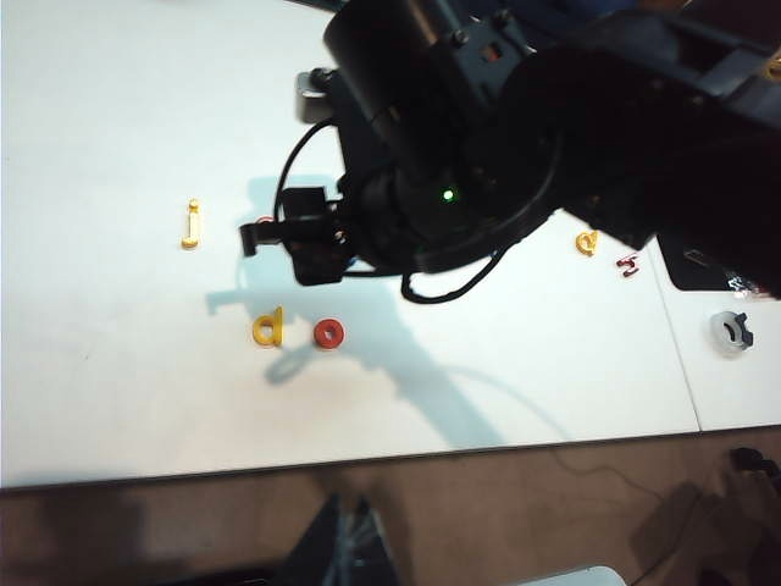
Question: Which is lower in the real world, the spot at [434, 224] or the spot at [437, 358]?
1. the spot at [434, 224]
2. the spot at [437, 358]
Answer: 2. the spot at [437, 358]

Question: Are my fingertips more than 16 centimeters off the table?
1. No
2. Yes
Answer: 2. Yes

